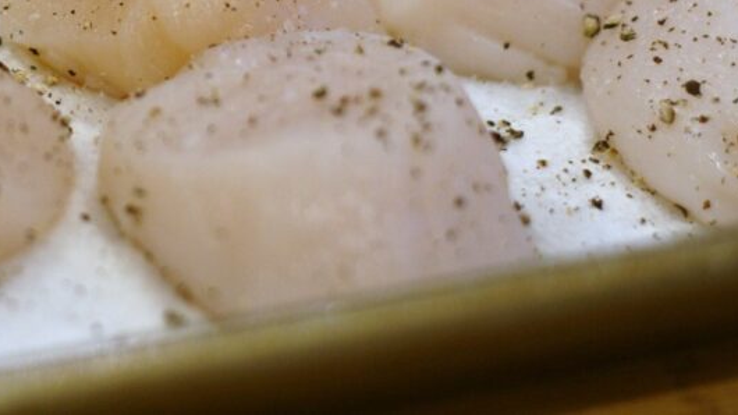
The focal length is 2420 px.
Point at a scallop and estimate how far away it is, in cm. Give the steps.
Pixel: (309, 173)
Endpoints: (99, 169), (501, 177)
Size in the image = √((501 - 99)² + (177 - 169)²) = 402 px
True size ≈ 4.1 cm
Distance from the camera = focal length × true size / size in the image = 2420 × 4.1 / 402 = 24.7 cm
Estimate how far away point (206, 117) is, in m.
0.253
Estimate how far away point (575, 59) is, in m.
0.282
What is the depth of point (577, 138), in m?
0.274
